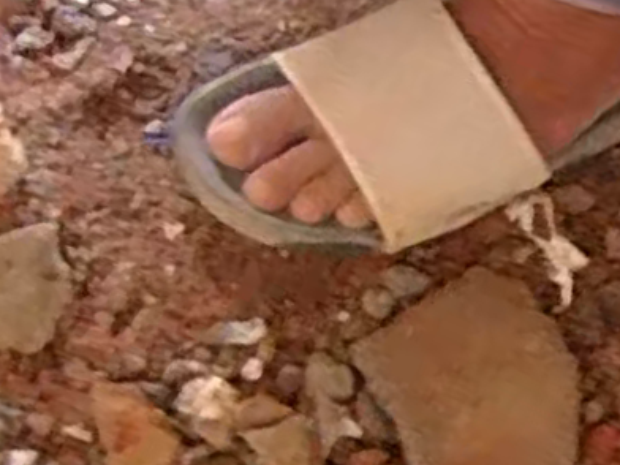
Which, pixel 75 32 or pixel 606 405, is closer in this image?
pixel 606 405

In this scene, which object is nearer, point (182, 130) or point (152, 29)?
point (182, 130)

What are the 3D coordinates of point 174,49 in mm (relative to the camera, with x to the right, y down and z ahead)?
(-67, -91, 523)

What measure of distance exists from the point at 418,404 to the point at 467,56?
0.148m

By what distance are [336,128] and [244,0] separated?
0.386 feet

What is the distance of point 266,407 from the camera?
43.6cm

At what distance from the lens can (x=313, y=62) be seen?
1.554 feet

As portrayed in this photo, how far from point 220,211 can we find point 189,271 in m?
0.037

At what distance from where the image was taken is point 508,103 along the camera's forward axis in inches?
17.81

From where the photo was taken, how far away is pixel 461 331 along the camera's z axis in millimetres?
464

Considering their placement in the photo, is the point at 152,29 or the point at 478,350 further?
the point at 152,29

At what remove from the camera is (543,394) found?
0.455 metres

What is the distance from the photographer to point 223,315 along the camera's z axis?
46.8 cm

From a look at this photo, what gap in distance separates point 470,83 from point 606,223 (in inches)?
3.95

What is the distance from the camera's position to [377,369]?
0.459 meters

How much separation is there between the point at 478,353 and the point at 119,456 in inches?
6.22

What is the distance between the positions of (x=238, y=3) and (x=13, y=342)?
0.205 m

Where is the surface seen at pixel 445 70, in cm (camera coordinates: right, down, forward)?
(5.7, -6.9, 45.4)

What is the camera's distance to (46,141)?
0.497m

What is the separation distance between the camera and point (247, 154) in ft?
1.554

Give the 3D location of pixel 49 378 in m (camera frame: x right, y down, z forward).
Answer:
(-0.116, 0.066, 0.467)
